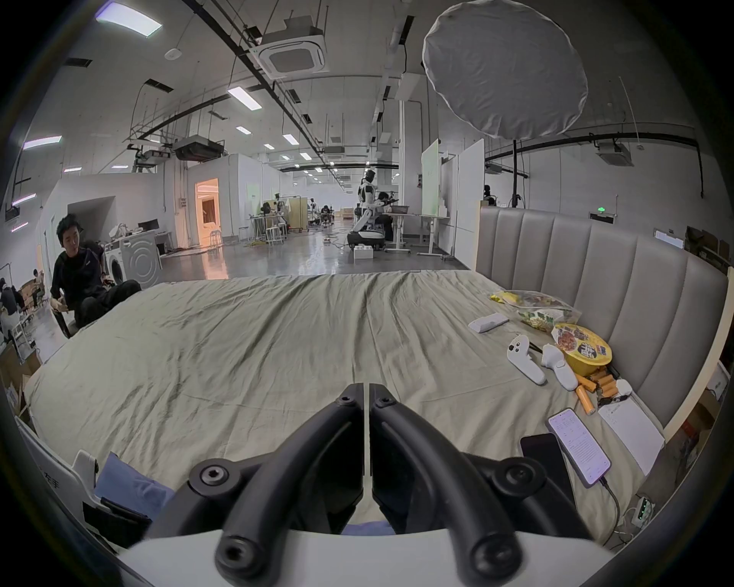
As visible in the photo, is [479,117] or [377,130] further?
[377,130]

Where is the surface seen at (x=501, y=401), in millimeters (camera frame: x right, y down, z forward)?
(245, 196, 317)

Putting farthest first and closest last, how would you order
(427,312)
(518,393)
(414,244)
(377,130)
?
(377,130) > (414,244) > (427,312) > (518,393)

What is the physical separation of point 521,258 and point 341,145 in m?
7.584

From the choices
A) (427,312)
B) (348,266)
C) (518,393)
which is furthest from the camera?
(348,266)

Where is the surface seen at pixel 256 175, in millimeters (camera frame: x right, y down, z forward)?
(-3714, -3941, 5961)

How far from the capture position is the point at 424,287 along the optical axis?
33.75 inches

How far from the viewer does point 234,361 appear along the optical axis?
40.9 centimetres

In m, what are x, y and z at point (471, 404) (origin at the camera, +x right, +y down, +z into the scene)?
(0.183, 0.195, 0.322)

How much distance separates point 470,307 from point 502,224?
0.435m

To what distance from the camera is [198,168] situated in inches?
191.02

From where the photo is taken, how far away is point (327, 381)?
1.261 feet

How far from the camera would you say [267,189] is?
6279mm

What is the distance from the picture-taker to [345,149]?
246.82 inches

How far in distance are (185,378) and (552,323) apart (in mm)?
888

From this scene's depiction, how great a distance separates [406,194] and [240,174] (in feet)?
16.461

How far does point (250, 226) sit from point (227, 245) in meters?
1.084

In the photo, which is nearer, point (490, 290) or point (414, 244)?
point (490, 290)

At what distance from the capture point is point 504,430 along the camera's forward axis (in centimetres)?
26.0

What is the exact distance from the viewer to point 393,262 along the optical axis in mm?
3320

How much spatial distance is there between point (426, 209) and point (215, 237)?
5974 mm

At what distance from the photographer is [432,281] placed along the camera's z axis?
91.8 centimetres

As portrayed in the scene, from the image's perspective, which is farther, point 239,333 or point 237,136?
point 237,136
